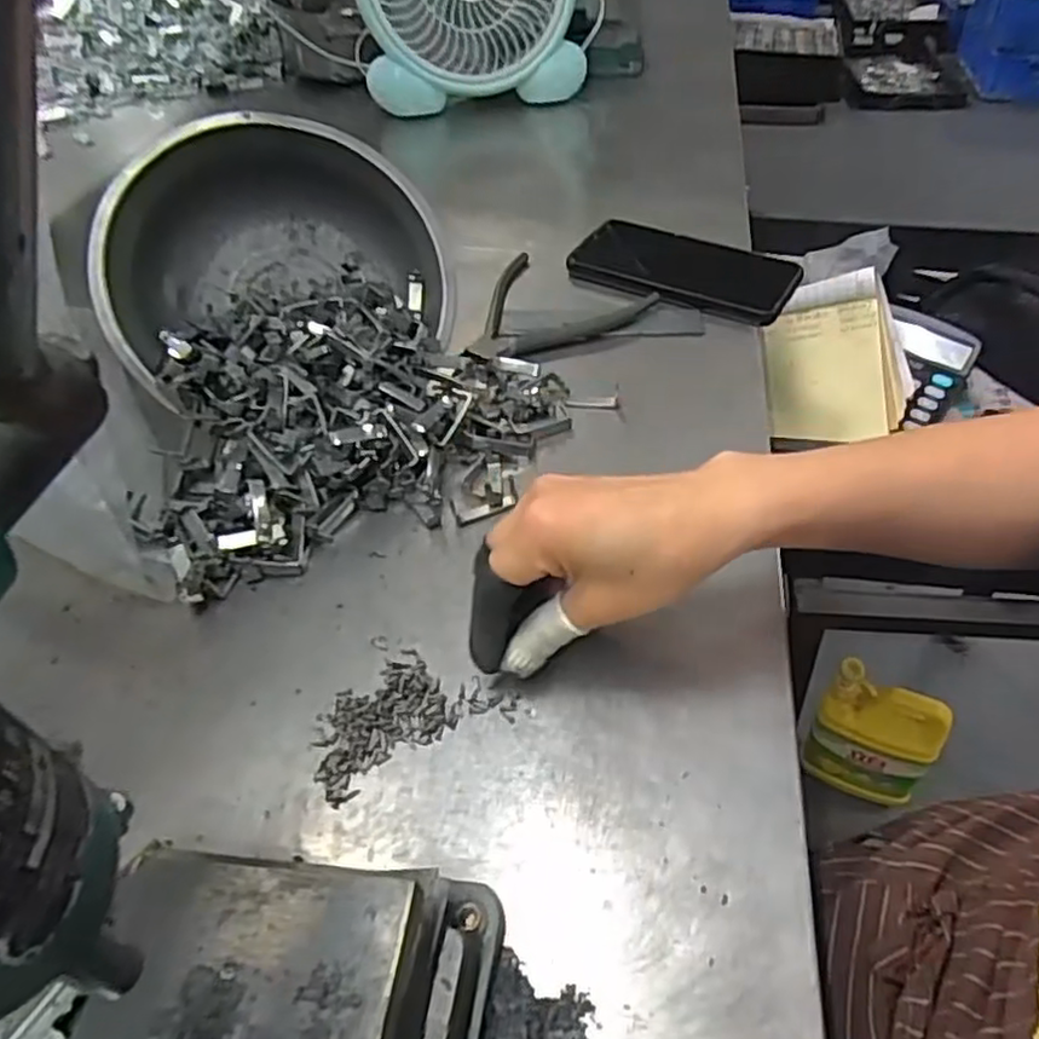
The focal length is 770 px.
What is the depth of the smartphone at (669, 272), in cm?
56.8
